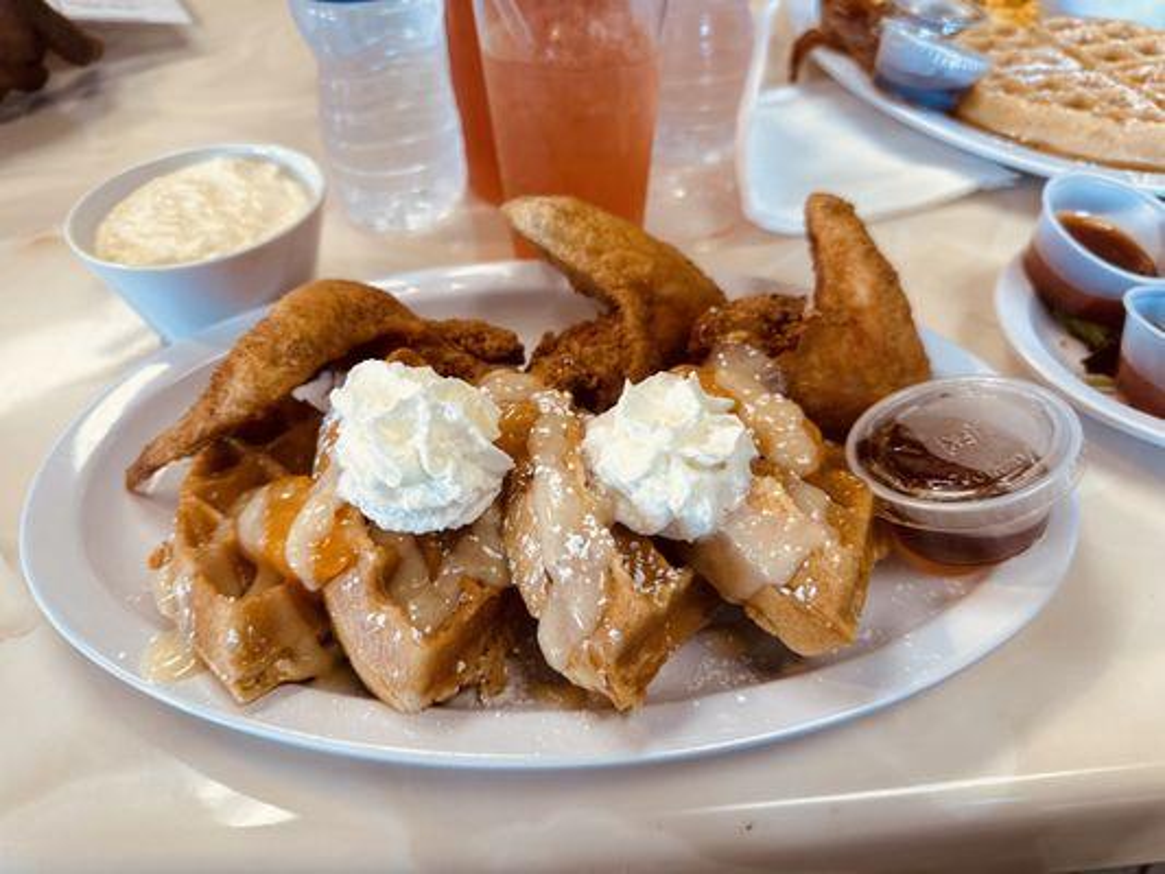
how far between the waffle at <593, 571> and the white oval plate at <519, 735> 0.049m
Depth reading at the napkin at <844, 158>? 0.713m
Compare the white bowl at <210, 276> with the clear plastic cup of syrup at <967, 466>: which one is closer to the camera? The clear plastic cup of syrup
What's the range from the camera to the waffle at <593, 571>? 0.435m
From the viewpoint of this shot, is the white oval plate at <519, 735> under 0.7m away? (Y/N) Y
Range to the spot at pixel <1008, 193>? 0.693m
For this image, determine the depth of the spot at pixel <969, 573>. 0.471m
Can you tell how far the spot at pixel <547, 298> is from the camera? 0.595m
